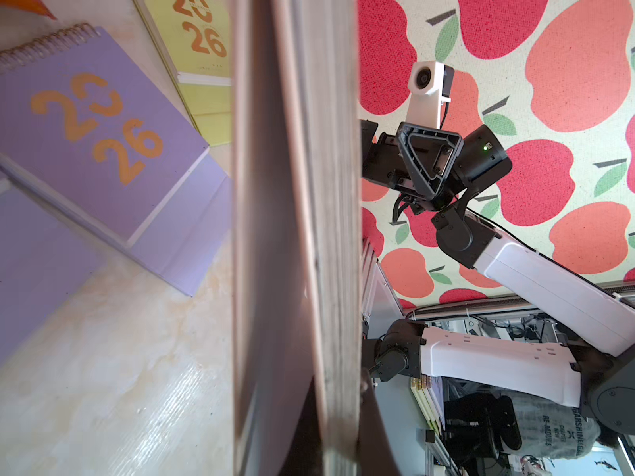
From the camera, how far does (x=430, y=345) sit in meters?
0.402

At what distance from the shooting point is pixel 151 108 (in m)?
0.292

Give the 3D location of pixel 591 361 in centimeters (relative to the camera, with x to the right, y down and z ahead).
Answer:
(34.1, 14.3, 31.4)

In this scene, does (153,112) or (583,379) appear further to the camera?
(583,379)

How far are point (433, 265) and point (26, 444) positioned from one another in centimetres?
73.5

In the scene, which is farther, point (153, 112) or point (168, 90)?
point (168, 90)

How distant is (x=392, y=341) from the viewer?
0.434m

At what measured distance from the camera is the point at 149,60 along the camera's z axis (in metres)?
0.311

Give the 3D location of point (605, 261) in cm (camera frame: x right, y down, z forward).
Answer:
(64.2, 4.9, 55.9)

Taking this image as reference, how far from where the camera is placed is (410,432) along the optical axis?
686 millimetres

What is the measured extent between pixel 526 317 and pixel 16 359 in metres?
0.910

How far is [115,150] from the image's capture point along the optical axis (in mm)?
252

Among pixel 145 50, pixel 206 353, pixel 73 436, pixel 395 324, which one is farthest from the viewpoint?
pixel 395 324

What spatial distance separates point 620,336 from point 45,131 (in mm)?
597

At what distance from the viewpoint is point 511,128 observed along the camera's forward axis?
1.577ft

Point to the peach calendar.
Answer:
(327, 246)

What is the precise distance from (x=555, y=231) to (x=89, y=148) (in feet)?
2.591

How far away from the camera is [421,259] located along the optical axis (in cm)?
71.4
